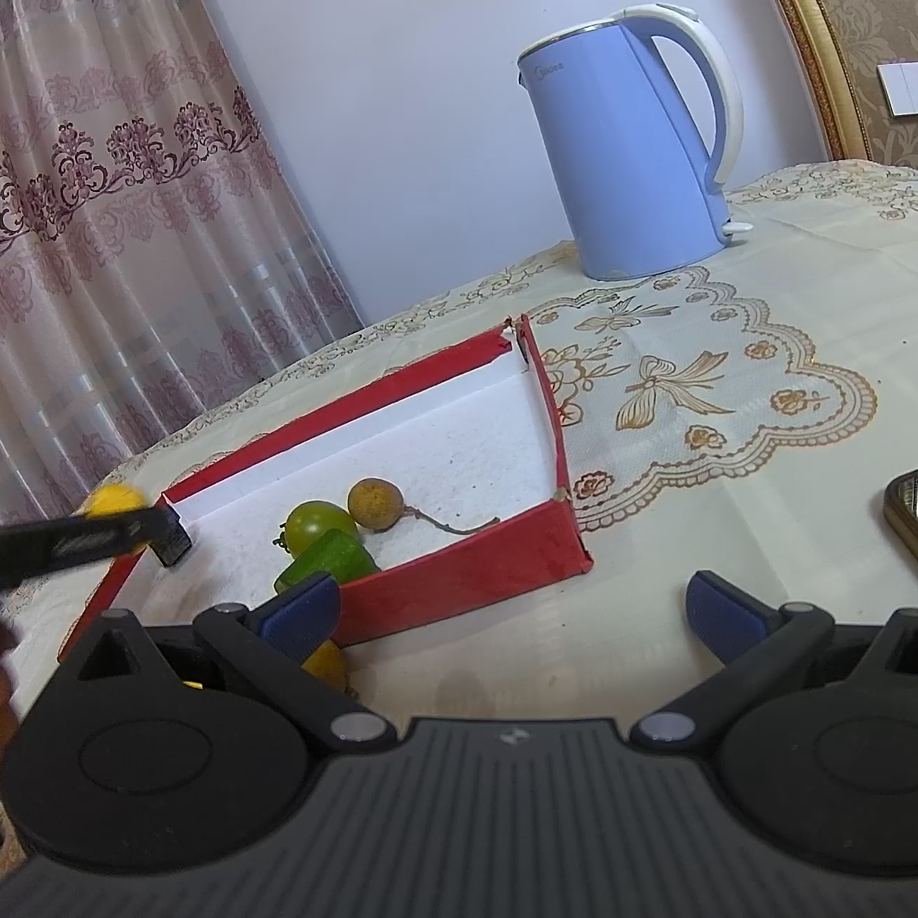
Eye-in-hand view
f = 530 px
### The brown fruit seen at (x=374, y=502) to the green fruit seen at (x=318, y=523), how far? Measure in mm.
I get 29 mm.

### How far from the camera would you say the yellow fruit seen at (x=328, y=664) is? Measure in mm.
About 164 mm.

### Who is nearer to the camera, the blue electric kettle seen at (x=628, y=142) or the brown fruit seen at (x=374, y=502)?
That's the brown fruit.

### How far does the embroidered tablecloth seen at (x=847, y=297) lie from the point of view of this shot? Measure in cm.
The embroidered tablecloth seen at (x=847, y=297) sits about 26.2 cm away.

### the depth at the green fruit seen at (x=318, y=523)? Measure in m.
Close to 0.227 m.

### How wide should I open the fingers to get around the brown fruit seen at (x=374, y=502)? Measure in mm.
It measures about 26 mm.

